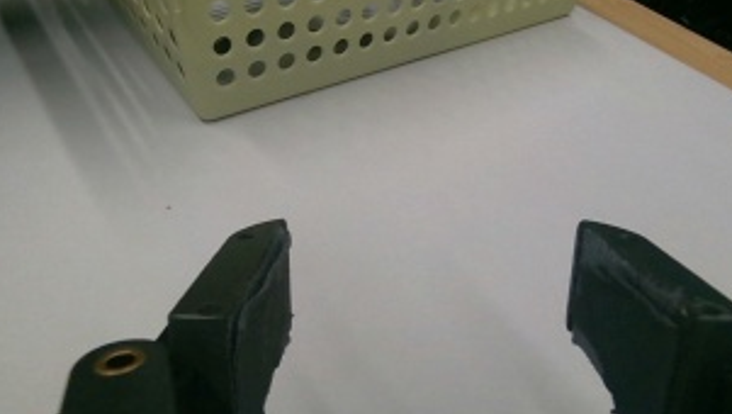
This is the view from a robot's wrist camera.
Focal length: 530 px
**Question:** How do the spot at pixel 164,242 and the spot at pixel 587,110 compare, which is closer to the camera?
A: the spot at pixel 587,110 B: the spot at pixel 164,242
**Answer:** B

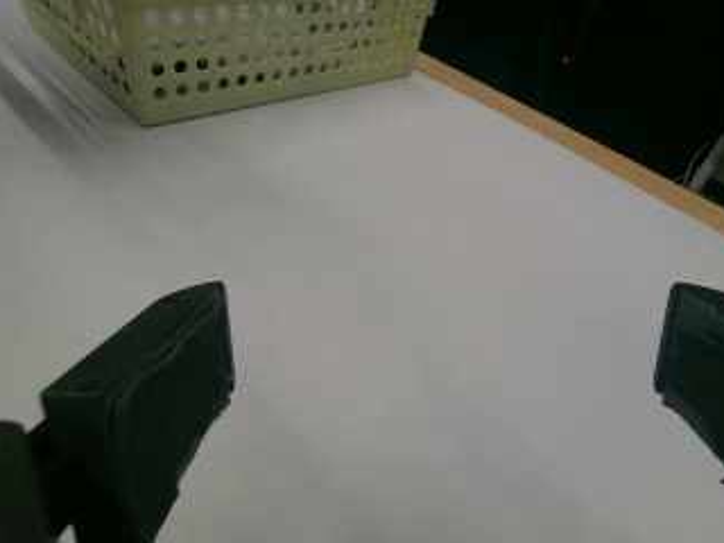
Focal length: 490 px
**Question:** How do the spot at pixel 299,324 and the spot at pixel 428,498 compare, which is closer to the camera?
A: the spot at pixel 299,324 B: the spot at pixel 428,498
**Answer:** B

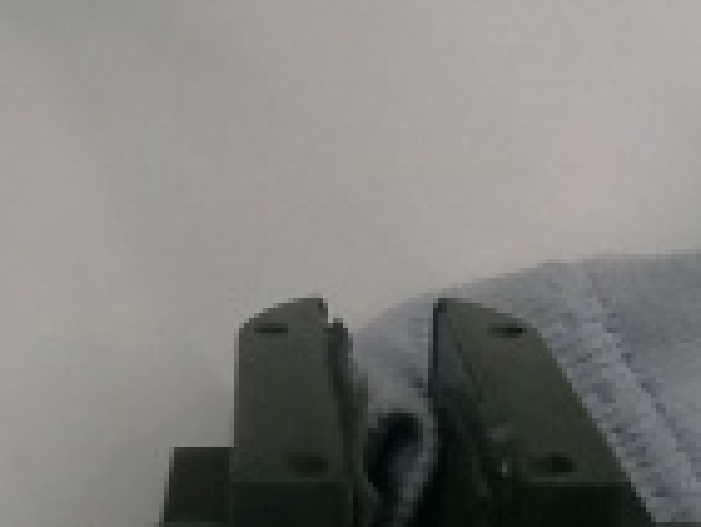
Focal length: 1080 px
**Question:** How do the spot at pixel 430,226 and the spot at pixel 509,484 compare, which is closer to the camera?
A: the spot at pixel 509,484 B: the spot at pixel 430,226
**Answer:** A

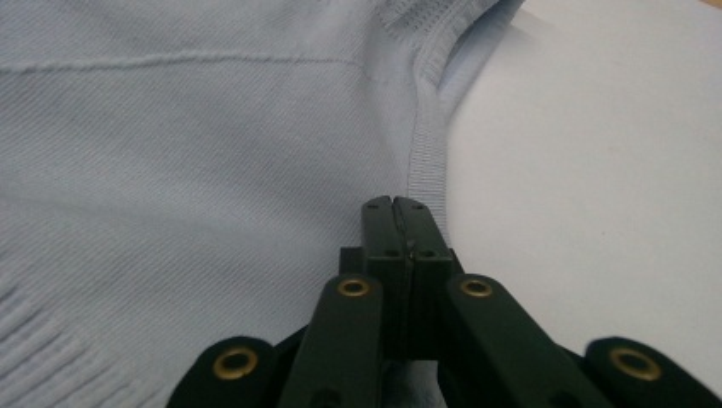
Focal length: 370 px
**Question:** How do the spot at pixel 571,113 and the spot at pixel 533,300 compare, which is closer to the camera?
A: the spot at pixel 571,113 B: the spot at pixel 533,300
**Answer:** B

